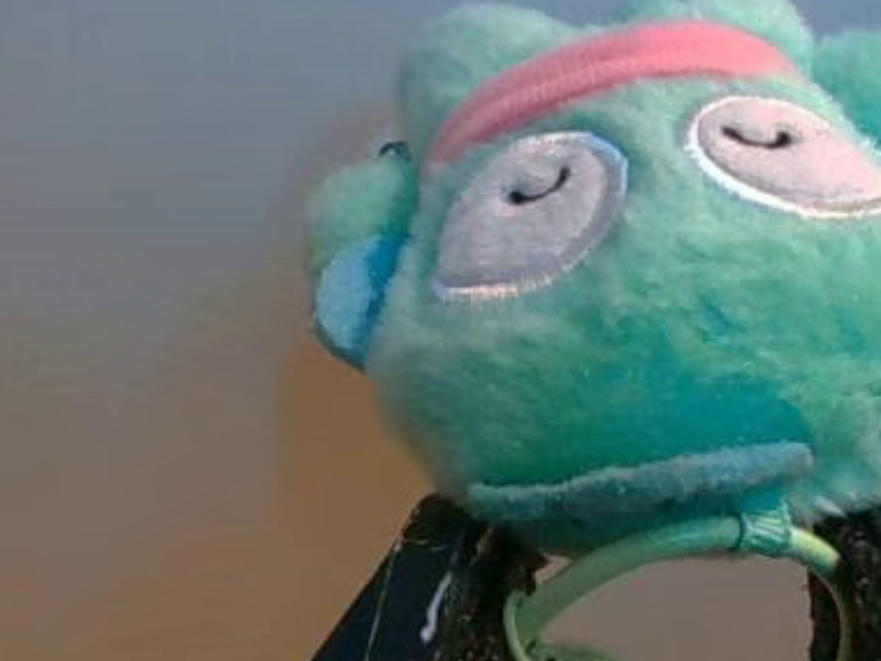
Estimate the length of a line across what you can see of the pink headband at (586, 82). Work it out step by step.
Actual size ≈ 3.8 cm
Opposite edges: (450, 115), (761, 40)
Apparent size = √((761 − 450)² + (115 − 40)²) = 320 px
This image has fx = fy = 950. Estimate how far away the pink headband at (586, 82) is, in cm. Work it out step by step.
Depth = focal length × actual size / apparent size = 950 × 3.8 / 320 = 11.3 cm
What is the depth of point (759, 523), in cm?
8.4
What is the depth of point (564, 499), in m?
0.084
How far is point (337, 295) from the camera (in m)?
0.102
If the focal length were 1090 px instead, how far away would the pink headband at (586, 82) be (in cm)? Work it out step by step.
Depth = focal length × actual size / apparent size = 1090 × 3.8 / 320 = 12.9 cm
